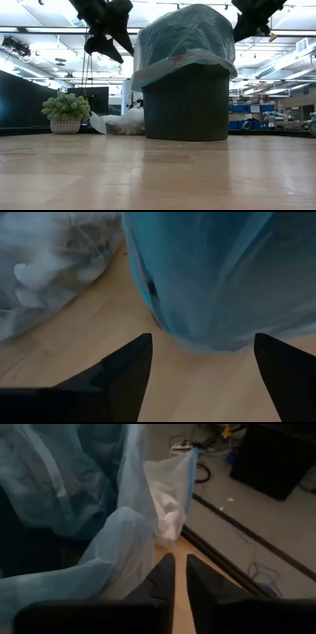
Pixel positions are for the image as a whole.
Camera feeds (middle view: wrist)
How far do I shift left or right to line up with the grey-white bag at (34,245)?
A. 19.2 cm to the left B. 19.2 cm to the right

A

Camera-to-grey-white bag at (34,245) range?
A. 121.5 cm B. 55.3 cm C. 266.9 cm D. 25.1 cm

D

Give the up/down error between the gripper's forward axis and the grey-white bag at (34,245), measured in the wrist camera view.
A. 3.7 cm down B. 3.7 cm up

B

